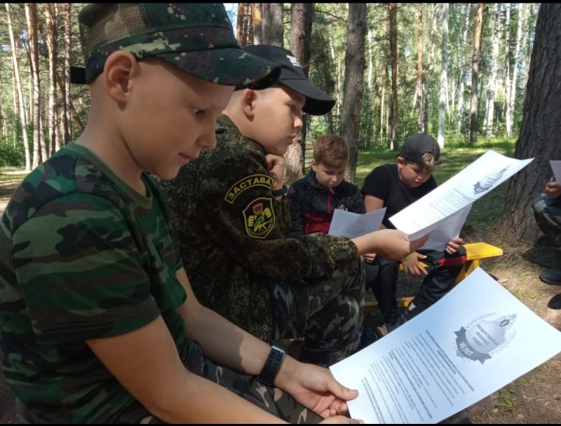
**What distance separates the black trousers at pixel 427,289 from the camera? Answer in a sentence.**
The camera is 65.1 in from the black trousers at pixel 427,289.

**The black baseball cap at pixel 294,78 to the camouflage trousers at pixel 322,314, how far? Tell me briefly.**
About 17.7 in apart.

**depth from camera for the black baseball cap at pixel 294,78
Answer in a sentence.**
It's about 45.0 in away.

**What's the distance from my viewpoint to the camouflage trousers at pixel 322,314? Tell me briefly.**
Approximately 45.4 in.

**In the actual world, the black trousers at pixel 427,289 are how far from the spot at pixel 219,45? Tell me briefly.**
Just about 43.0 in.

